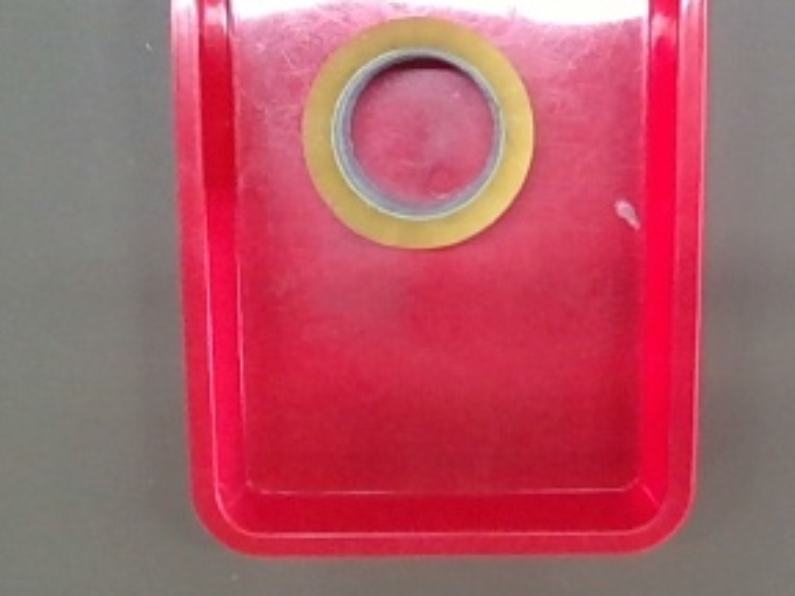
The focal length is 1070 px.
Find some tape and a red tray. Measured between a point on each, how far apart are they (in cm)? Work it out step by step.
Tape: at (401, 224), depth: about 54.0 cm
Red tray: at (445, 106), depth: about 56.1 cm
Offset in the image plane: about 6.6 cm
Depth offset = 56.1 - 54.0 = 2.1 cm
Distance = sqrt(offset in the image plane^2 + depth offset^2) = sqrt(6.6^2 + 2.1^2) = 6.9 cm
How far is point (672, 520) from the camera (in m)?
0.563
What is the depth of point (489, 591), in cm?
59.9
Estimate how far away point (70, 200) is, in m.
0.567
